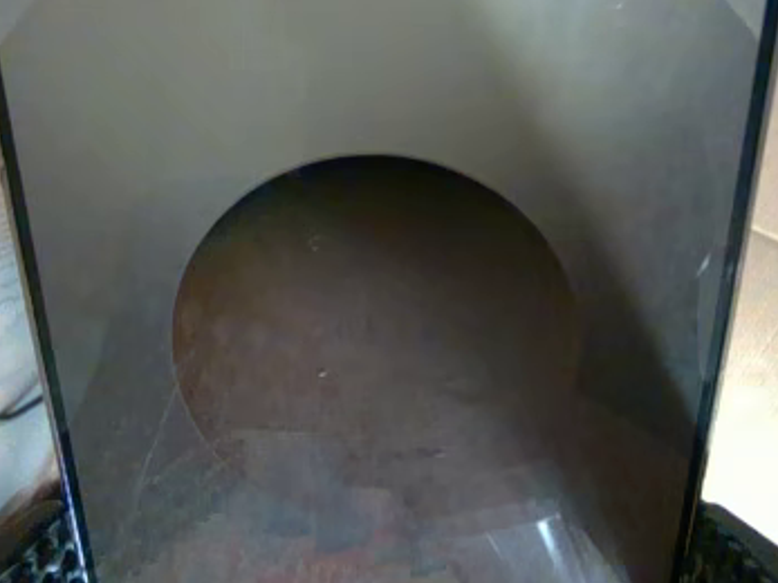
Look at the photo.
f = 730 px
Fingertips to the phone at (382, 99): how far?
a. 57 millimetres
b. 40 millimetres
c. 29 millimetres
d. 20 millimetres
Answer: a
